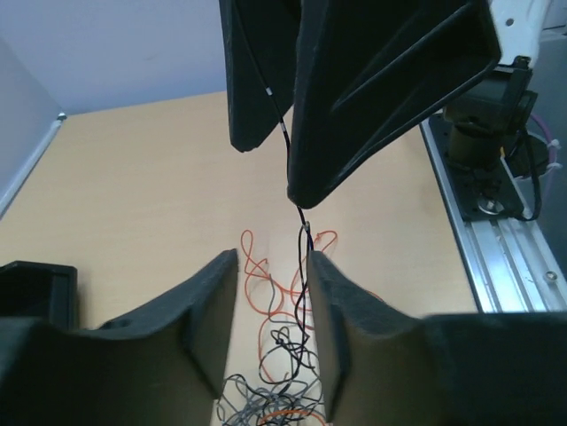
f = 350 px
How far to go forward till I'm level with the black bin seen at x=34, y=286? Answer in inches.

5 in

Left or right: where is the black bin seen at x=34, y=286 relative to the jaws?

left

